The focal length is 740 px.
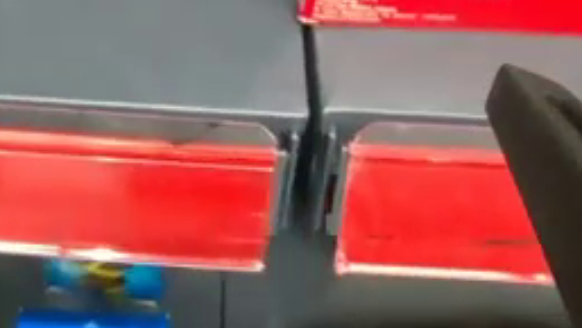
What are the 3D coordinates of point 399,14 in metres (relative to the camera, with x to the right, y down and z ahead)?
(0.032, -0.047, 0.236)

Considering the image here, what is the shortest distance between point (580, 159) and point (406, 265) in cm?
13.1

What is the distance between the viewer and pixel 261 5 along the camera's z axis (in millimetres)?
241

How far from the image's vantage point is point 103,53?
0.725ft

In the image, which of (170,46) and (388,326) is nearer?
(170,46)

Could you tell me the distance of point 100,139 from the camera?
0.674 feet

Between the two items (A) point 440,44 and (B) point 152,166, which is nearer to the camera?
(B) point 152,166

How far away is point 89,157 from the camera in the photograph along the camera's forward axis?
0.674 ft

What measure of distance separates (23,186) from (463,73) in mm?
136

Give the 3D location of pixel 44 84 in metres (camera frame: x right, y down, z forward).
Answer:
(-0.073, -0.023, 0.211)

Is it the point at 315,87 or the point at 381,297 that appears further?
the point at 381,297

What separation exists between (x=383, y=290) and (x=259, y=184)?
46.1cm

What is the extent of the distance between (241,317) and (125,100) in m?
0.44

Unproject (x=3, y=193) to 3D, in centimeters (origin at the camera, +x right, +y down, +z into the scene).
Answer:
(-8.5, 0.9, 21.0)

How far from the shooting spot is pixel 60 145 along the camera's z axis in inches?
8.03

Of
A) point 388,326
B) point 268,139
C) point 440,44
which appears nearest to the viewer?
point 268,139

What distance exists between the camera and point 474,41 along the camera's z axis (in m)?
0.24

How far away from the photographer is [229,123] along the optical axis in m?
0.21

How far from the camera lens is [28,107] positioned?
20.6cm

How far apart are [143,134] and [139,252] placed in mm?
41

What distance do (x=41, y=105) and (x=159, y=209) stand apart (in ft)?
0.15

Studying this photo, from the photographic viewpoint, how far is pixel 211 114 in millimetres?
214

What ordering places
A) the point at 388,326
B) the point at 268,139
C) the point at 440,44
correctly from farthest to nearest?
the point at 388,326 → the point at 440,44 → the point at 268,139
